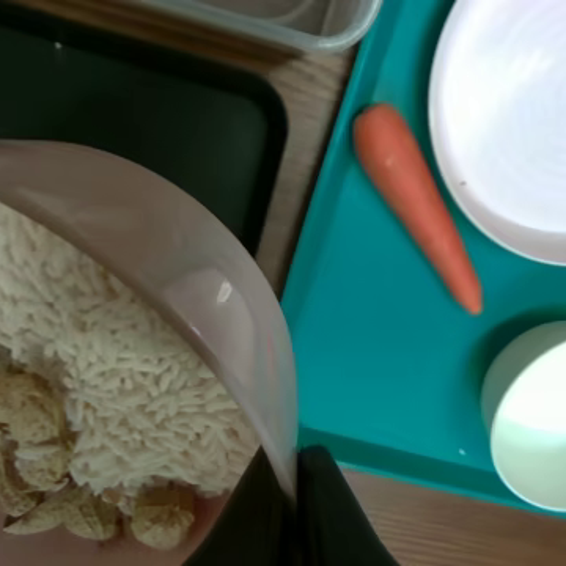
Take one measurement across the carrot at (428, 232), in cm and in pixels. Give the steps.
True size ≈ 13.0 cm
Edges: (366, 108), (466, 308)
Size in the image = √((466 - 366)² + (308 - 108)²) = 224 px
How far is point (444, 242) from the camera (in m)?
0.28
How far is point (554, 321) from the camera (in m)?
0.32
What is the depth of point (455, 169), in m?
0.29
